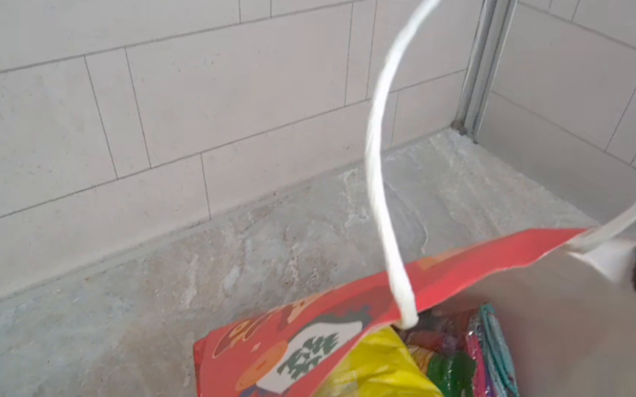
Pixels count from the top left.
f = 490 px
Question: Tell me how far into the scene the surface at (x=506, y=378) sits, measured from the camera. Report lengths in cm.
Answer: Looks like 26.9 centimeters.

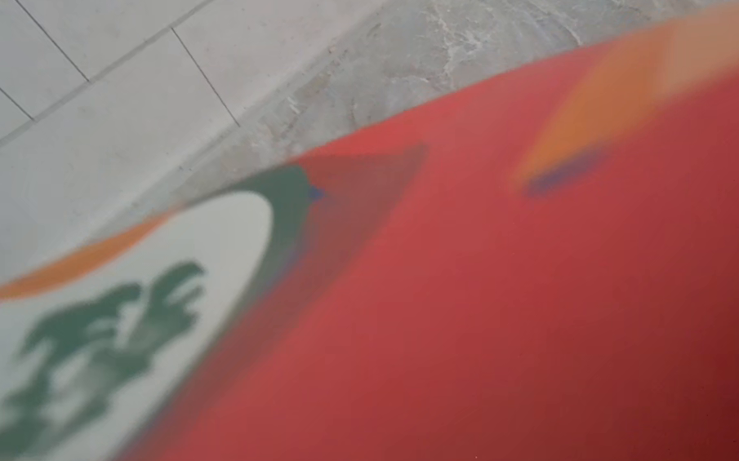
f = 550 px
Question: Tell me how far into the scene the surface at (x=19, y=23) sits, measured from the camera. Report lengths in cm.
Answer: Looks like 35.1 centimeters.

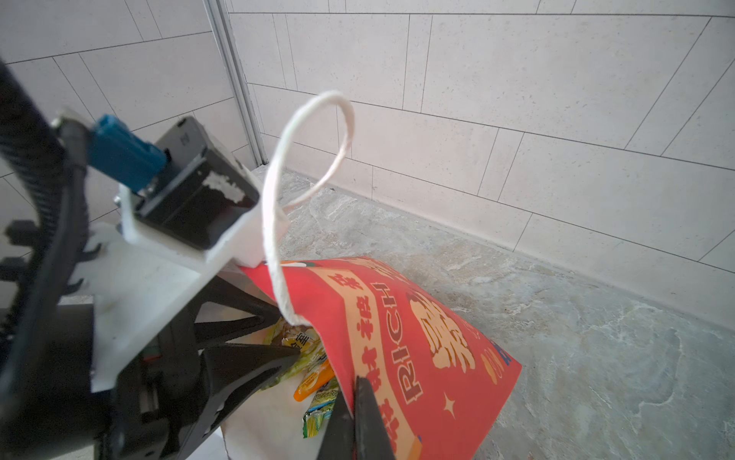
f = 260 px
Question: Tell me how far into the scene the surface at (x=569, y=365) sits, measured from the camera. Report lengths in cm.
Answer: Looks like 35.1 centimeters.

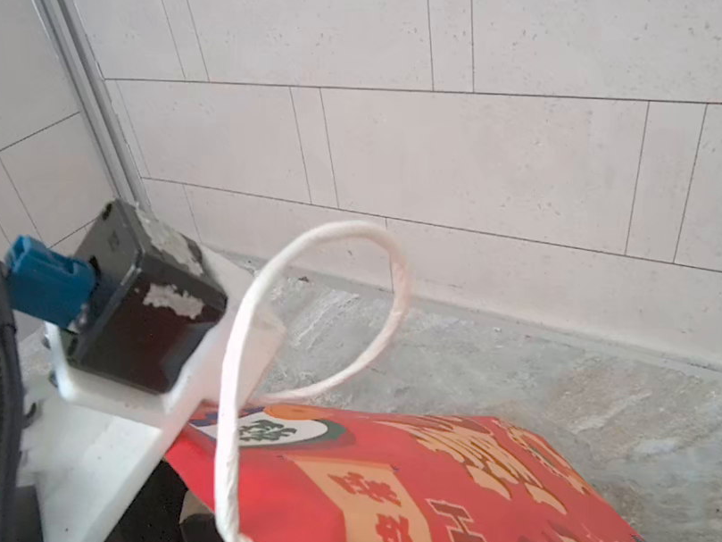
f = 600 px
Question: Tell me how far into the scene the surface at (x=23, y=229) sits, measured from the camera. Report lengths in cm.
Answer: Looks like 76.3 centimeters.

